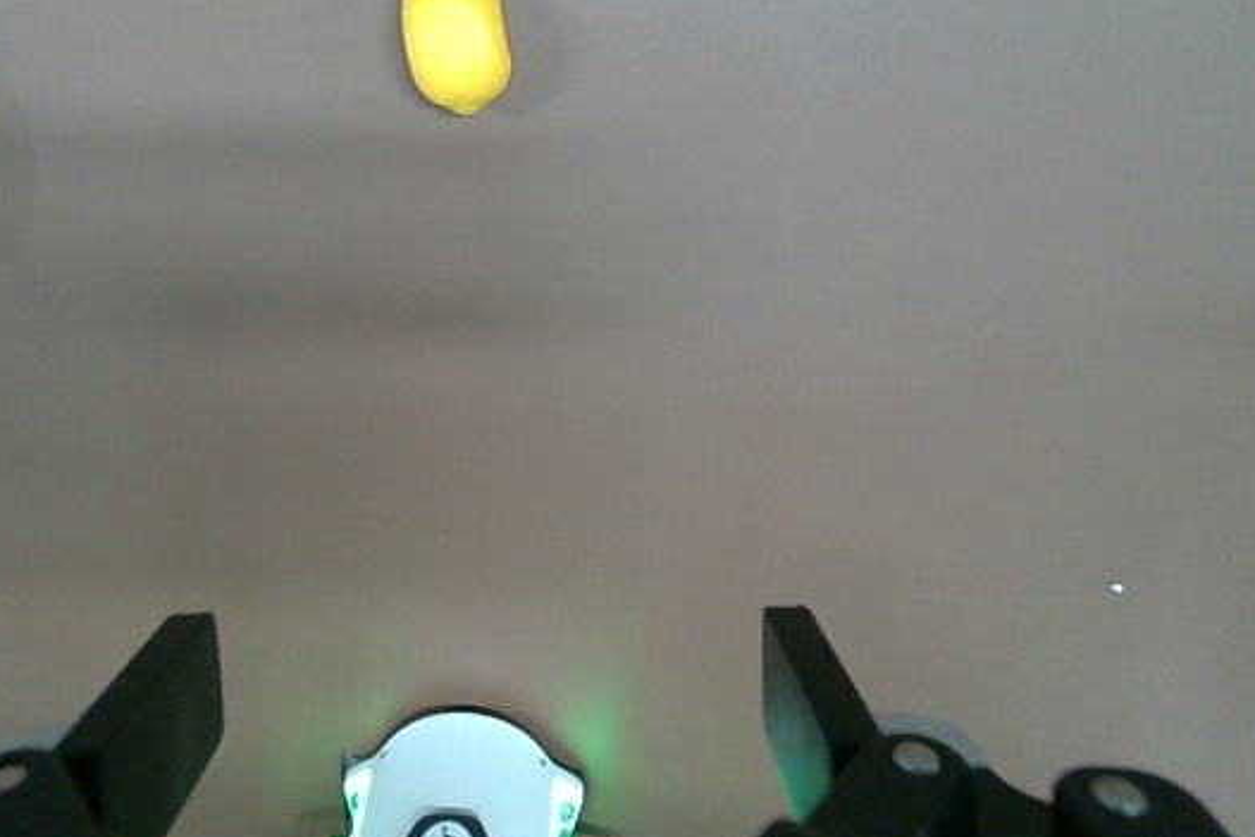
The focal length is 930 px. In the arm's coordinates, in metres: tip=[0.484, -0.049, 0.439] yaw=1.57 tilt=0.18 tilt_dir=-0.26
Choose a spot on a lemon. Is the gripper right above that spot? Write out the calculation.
Lemon: pixel (449, 5)
Spot straight below the gripper: (561, 178)
Gap right in the image: about -0.058 m
Gap up in the image: about 0.105 m
Image right, in the arm's axes = (cos(yaw), sin(yaw)) = (cos(1.57), sin(1.57)) = (0.001, 1.000)
Image up, in the arm's axes = (-sin(yaw), cos(yaw)) = (-1.000, 0.001)
Move = gap right * image right + gap up * image up = -0.058 * (0.001, 1.000) + 0.105 * (-1.000, 0.001) = (-0.105, -0.058) m
New position = tip + move = (0.484, -0.049) + (-0.105, -0.058) = (0.379, -0.107) m
Length of the move = sqrt((-0.105)^2 + (-0.058)^2) = 0.120 m
Lined up (within 0.02 m)? 0.120 >= 0.02, so no
